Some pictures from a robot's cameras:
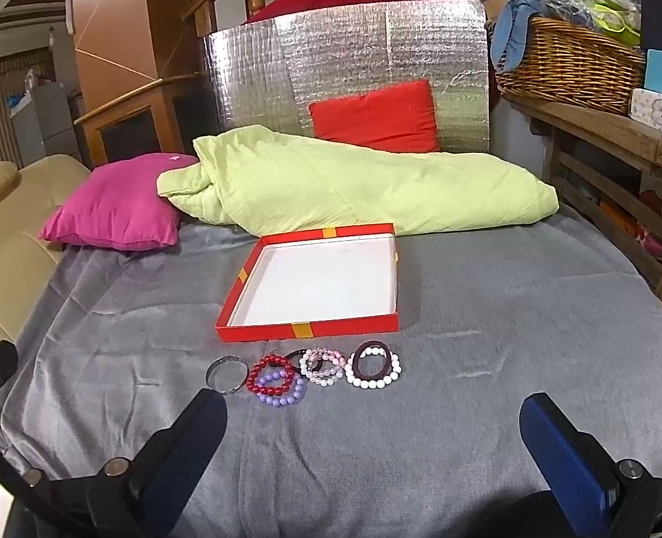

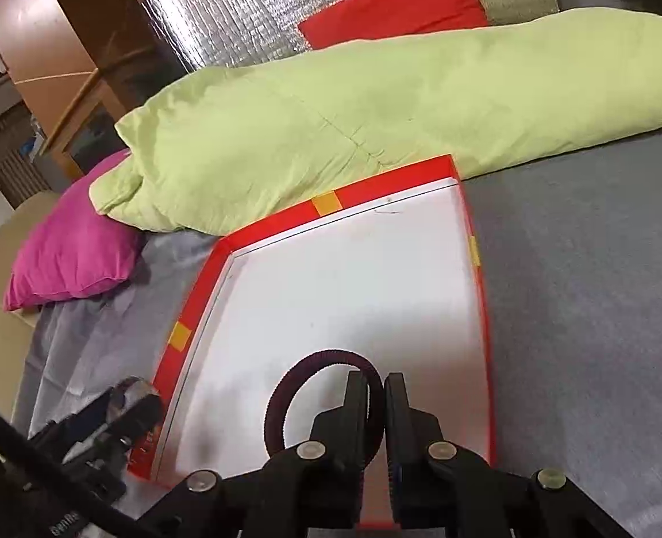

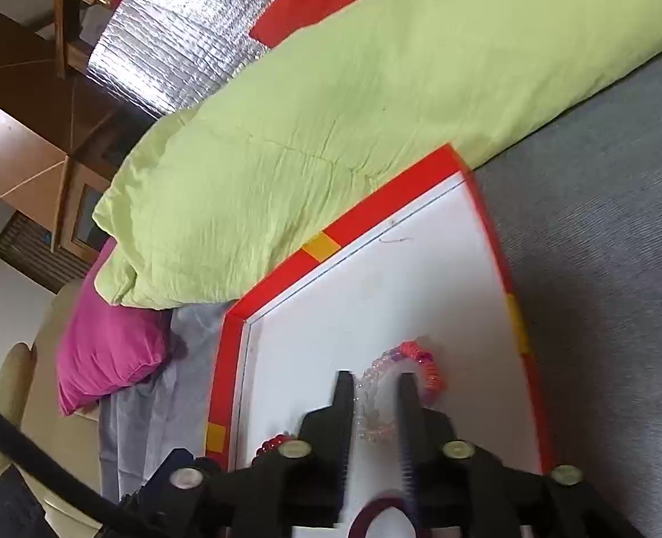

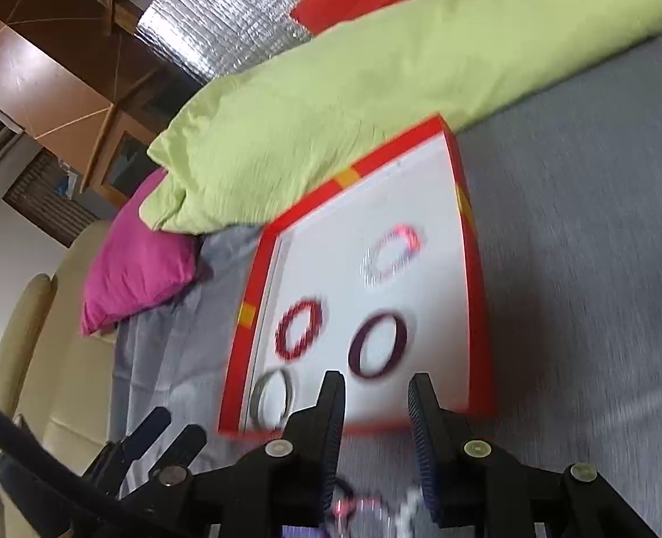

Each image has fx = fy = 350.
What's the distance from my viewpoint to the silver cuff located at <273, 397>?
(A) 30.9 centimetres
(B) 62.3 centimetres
A
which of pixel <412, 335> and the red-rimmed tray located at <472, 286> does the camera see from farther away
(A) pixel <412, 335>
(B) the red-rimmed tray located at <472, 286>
A
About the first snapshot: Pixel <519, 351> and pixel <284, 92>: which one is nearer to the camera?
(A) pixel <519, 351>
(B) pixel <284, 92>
A
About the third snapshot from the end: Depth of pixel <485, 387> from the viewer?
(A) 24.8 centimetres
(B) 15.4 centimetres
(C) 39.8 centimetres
B
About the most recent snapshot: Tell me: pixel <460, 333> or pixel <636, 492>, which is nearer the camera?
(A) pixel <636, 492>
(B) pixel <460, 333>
A
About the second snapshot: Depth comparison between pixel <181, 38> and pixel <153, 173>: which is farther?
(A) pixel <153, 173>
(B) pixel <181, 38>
B
